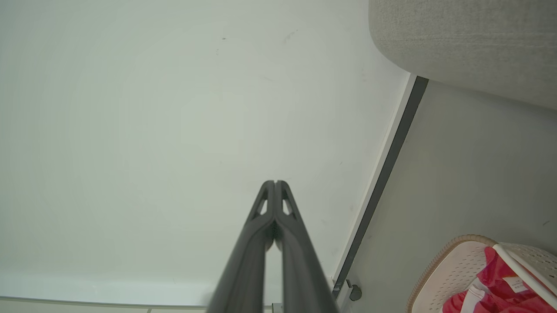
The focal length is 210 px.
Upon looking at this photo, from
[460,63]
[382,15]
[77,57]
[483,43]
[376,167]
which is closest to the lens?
[483,43]

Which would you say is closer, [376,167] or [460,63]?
[460,63]

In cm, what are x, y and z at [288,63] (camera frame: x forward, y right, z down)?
(57.8, 2.7, -29.9)

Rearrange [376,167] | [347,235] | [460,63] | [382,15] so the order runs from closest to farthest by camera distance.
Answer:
[460,63]
[382,15]
[376,167]
[347,235]

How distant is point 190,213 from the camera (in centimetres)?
82.3

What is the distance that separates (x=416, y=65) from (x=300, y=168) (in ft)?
1.61

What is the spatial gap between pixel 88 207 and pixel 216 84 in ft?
2.23

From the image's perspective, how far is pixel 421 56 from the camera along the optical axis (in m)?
0.26

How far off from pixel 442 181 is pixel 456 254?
9.84 inches

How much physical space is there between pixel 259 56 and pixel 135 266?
103.4 centimetres

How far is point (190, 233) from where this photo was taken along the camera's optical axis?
879mm

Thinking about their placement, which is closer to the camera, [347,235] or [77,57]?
[77,57]

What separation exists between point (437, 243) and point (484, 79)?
20.36 inches

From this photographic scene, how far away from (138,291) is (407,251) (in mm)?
1240

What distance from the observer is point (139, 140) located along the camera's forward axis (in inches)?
26.01

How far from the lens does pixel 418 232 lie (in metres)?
0.64

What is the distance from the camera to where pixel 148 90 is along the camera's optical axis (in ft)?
1.93

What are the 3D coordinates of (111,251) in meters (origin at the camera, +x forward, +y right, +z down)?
(0.906, -0.728, 0.344)

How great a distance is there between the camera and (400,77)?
618 mm

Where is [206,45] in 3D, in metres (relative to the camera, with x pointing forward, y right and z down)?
(0.543, -0.186, -0.329)

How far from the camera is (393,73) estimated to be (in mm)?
609

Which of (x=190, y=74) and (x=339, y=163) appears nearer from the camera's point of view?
(x=190, y=74)

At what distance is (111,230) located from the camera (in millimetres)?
842
